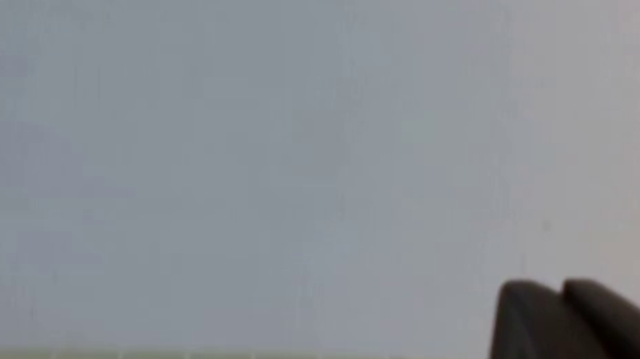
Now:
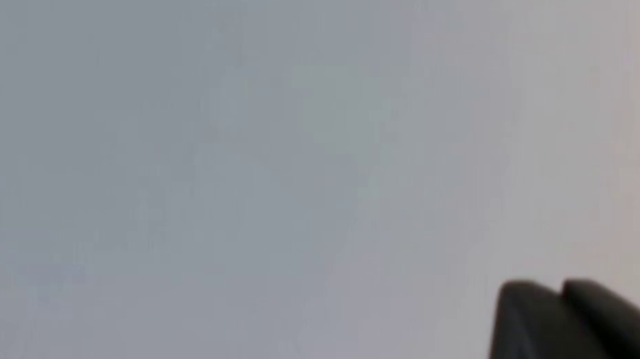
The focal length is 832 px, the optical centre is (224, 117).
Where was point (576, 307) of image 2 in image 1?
on the gripper
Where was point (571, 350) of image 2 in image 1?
on the gripper
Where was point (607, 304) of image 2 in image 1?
on the gripper
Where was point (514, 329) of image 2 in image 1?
on the gripper
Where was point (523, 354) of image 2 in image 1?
on the gripper
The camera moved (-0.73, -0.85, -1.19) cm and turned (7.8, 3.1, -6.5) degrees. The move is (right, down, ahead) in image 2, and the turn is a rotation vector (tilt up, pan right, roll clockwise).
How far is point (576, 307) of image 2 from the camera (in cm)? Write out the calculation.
Match in image 1: it moves with the camera, so can't triangulate
Depth by eye ~ 10.5 cm
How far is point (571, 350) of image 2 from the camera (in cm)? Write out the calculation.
Match in image 1: it moves with the camera, so can't triangulate
Depth by eye ~ 9.4 cm
